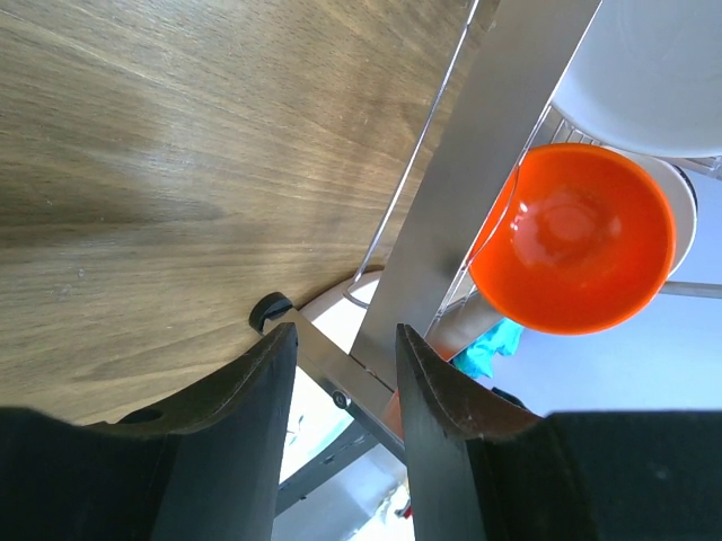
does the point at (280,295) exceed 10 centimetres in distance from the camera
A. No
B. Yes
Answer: B
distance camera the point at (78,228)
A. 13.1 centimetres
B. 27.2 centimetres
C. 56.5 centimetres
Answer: A
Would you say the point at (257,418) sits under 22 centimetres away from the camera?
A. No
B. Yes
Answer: B
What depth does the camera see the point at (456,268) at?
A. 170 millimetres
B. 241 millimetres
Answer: A
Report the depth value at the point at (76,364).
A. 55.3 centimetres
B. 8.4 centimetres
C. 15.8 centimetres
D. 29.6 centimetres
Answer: C
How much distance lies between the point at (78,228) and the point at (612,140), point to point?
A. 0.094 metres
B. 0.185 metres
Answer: B
